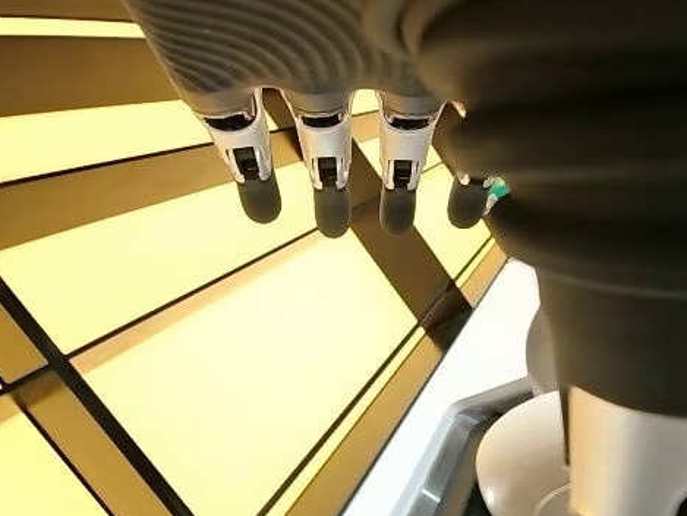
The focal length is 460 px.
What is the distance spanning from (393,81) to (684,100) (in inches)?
2.11

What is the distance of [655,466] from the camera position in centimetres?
5.9

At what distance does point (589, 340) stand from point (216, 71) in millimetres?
74

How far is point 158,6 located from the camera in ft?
0.243

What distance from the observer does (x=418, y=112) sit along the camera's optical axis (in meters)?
0.130

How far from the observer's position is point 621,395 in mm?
57

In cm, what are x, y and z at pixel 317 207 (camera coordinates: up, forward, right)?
(1.8, 17.5, -0.9)

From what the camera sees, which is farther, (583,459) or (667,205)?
(583,459)

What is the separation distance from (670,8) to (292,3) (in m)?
0.048

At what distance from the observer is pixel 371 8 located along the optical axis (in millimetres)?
66

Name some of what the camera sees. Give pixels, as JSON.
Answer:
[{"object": "plate", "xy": [517, 491]}]

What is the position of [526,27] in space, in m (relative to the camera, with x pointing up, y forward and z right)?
(0.024, 0.051, 0.019)

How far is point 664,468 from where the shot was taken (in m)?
0.059

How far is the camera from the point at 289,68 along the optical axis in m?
0.085

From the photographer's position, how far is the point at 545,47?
0.167 feet

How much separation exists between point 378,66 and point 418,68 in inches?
0.59
